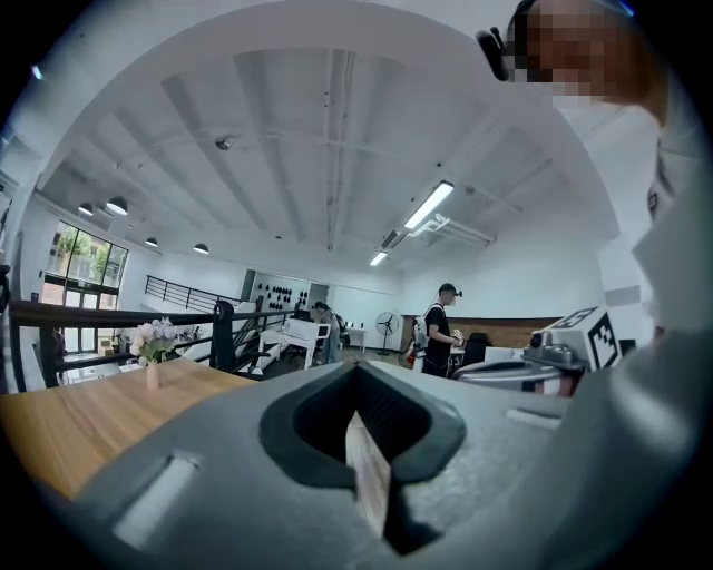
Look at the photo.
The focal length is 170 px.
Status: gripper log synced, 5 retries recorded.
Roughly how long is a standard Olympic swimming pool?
50 metres

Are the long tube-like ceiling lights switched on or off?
They are switched on and glowing white.

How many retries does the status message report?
5 retries

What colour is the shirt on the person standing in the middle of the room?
The standing person's shirt is black.

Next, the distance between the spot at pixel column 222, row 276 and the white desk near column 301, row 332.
It's about 16.2 ft.

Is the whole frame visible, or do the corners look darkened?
The corners are black, as is typical of a fisheye lens.

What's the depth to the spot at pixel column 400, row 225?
It's 9.8 ft away.

